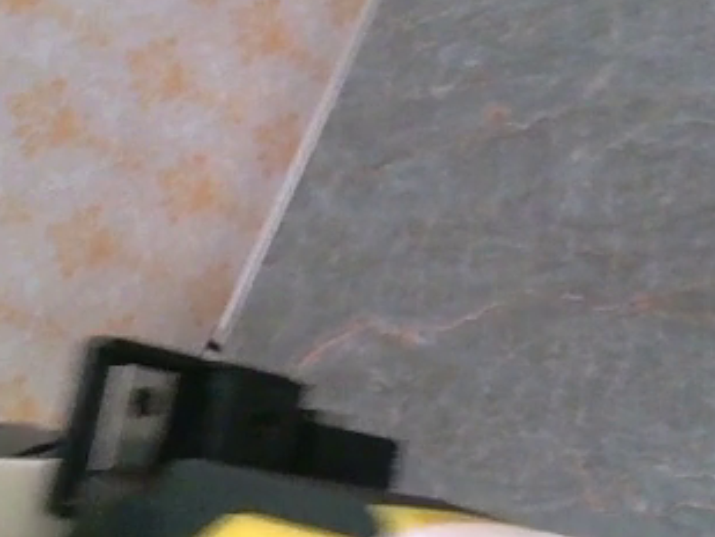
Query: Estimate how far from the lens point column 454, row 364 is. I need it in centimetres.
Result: 52 cm
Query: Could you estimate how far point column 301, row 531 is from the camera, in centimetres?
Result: 13 cm
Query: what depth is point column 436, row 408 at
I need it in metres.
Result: 0.52 m
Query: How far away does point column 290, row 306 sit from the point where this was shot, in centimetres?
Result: 66 cm
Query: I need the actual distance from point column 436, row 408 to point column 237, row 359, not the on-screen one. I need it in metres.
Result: 0.21 m
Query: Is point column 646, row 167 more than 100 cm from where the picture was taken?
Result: No
